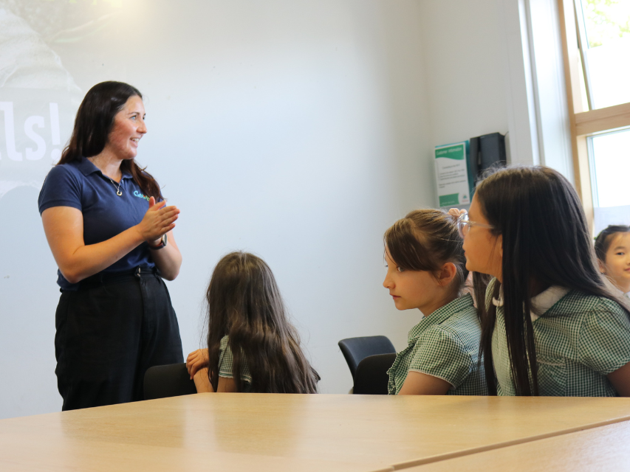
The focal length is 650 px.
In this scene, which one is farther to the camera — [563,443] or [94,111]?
[94,111]

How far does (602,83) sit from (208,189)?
103 inches

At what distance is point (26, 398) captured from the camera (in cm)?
284

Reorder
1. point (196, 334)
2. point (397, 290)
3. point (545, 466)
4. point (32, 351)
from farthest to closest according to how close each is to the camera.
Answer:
point (196, 334) → point (32, 351) → point (397, 290) → point (545, 466)

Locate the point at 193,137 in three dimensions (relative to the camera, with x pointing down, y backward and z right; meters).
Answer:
(-0.53, -3.49, -0.65)

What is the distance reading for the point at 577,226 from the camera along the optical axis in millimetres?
1272

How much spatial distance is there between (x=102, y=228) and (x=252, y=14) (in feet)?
7.20

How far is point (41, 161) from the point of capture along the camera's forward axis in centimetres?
295

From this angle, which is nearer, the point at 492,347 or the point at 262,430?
the point at 262,430

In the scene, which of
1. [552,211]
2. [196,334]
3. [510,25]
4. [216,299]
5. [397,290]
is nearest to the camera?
[552,211]

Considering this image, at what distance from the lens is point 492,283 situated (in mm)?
1470

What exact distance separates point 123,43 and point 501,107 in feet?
7.97

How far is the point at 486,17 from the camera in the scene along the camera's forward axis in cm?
434

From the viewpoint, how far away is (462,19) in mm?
4497

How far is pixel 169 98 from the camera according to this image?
3.41 m

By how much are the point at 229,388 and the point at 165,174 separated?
177 cm

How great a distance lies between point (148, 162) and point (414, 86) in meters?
2.21

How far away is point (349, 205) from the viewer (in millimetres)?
4180

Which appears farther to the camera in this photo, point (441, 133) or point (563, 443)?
point (441, 133)

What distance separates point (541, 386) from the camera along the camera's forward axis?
1.25m

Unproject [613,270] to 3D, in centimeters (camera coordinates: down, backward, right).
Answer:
(17, -326, 151)

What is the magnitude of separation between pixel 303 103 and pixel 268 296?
87.8 inches

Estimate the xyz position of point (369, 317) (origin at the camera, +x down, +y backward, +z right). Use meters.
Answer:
(0.53, -4.19, 0.35)
